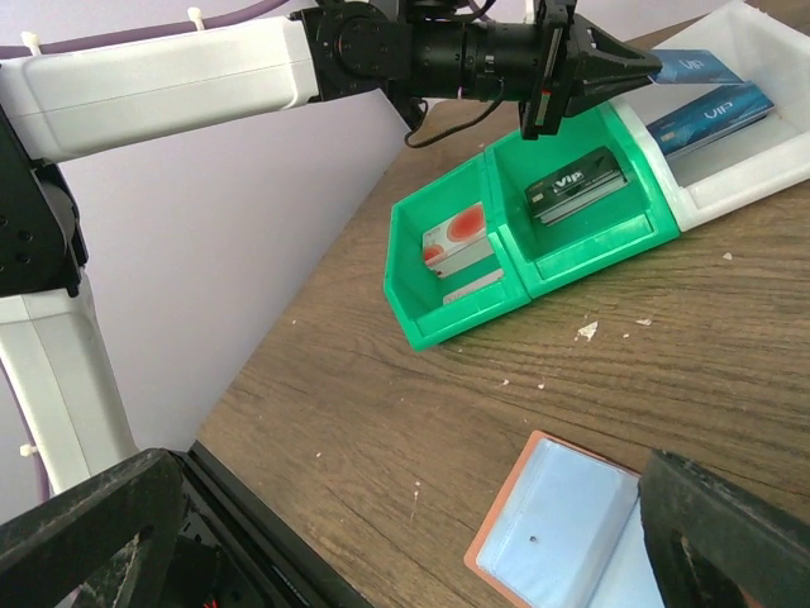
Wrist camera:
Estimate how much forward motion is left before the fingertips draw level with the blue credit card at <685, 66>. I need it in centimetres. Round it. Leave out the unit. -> 37
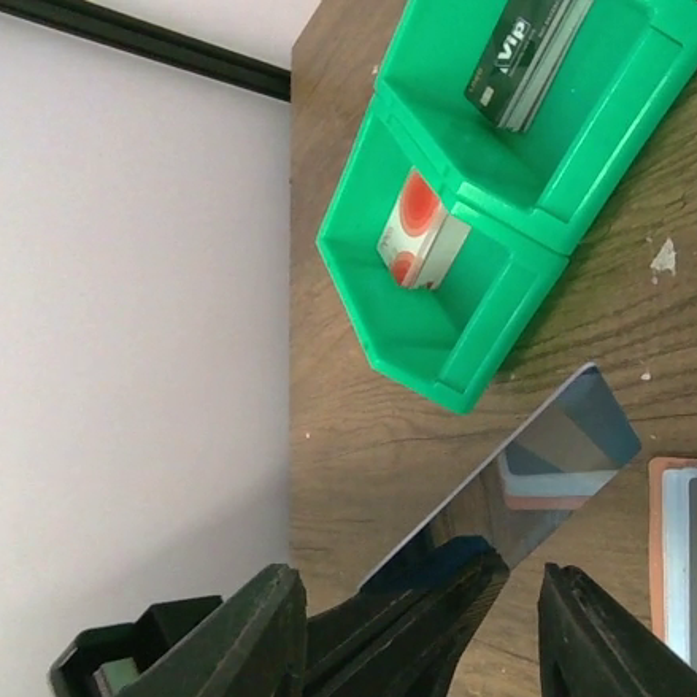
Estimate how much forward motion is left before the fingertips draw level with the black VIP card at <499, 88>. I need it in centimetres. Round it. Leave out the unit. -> 36
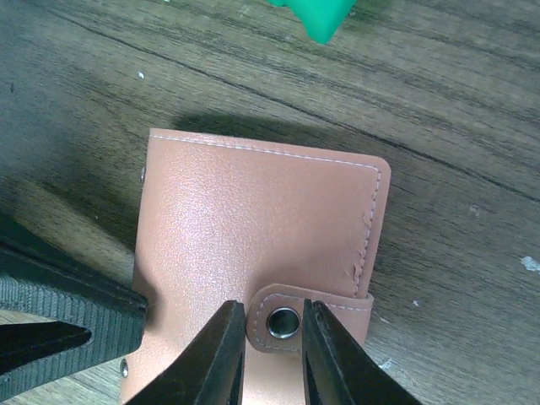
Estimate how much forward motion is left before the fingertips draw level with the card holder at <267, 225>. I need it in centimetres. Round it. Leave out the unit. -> 2
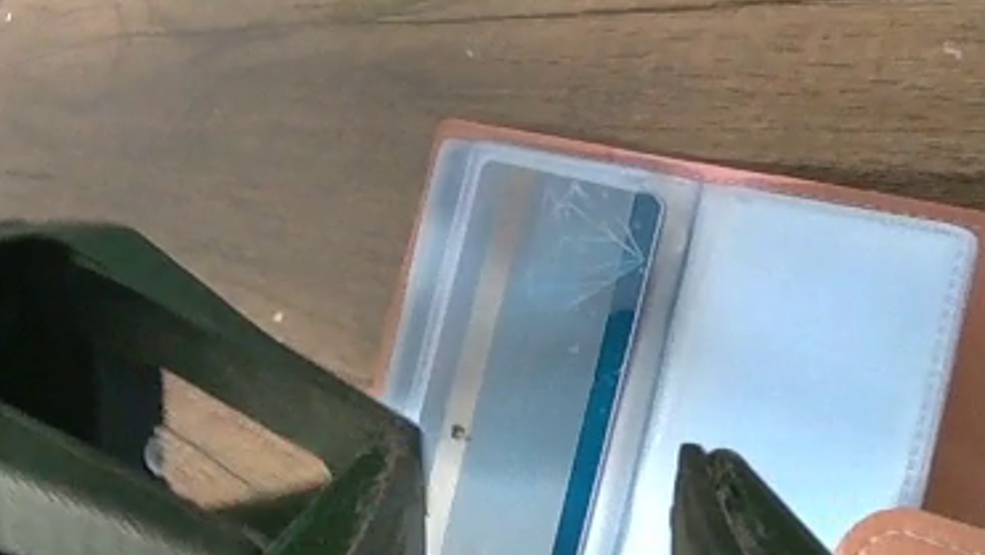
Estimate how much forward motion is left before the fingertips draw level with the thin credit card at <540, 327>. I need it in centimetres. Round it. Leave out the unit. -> 10
